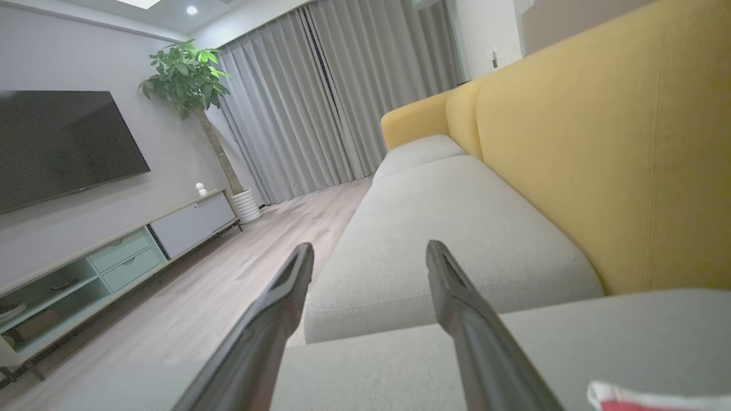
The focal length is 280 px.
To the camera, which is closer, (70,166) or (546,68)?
(546,68)

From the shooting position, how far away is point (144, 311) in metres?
1.802

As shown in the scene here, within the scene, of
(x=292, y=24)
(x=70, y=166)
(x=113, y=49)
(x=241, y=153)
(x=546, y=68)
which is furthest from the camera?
(x=241, y=153)

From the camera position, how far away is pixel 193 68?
2.708m

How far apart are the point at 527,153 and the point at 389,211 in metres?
0.402

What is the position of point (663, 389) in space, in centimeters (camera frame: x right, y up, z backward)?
(24.3, -13.2, -21.4)

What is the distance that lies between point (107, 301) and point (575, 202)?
7.889 feet

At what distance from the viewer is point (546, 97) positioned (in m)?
0.569

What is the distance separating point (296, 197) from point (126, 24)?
2457 millimetres

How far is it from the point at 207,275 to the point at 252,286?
0.691 metres

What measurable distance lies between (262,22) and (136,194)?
2.366 meters

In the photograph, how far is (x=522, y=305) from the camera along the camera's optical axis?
45.1 centimetres

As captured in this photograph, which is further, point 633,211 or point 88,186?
point 88,186

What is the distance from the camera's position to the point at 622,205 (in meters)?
0.396

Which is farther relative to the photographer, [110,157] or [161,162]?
[161,162]

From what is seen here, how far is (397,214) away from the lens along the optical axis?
0.826 meters

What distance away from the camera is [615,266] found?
1.432 feet

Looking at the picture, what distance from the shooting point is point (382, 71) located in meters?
3.206

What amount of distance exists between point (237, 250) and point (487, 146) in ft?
6.840

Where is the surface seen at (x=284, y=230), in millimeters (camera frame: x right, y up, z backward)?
(-732, -26, -2522)

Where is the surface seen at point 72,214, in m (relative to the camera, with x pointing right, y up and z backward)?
(-2.049, 0.091, -1.880)

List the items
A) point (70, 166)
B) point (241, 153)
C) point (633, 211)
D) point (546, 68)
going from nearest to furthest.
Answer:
point (633, 211) < point (546, 68) < point (70, 166) < point (241, 153)

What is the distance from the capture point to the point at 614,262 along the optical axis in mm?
439
